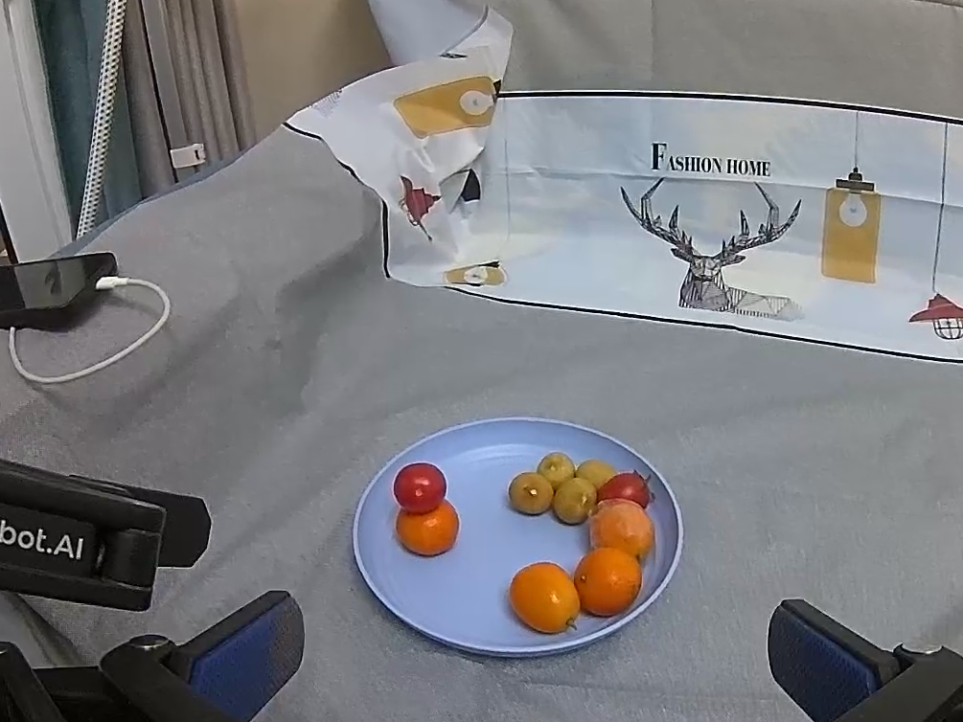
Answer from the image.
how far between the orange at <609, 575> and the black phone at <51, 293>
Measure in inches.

Approximately 15 in.

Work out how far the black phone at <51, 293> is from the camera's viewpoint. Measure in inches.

Approximately 15 in.

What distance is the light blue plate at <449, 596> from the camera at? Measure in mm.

Approximately 402 mm.

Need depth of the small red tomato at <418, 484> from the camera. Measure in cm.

Approximately 40 cm.

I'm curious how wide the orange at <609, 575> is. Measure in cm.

Approximately 4 cm.

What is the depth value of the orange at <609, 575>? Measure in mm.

Approximately 378 mm.

